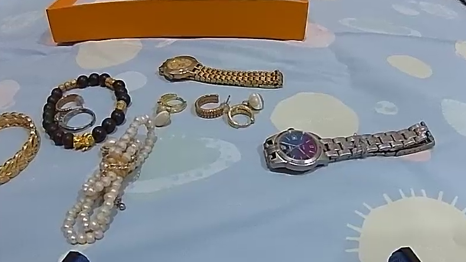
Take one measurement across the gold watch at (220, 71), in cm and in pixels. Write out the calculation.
True span ≈ 7.9 cm
Edge pixels: (160, 66), (282, 77)
Apparent span = √((282 − 160)² + (77 − 66)²) = 122 px
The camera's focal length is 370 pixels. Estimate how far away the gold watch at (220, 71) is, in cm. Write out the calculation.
Distance = focal length × true span ÷ apparent span = 370 × 7.9 ÷ 122 = 24.0 cm
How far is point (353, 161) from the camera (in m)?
0.18
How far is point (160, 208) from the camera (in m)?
0.16
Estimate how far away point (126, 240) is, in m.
0.14
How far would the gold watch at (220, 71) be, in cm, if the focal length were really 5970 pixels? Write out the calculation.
Distance = focal length × true span ÷ apparent span = 5970 × 7.9 ÷ 122 = 386.6 cm
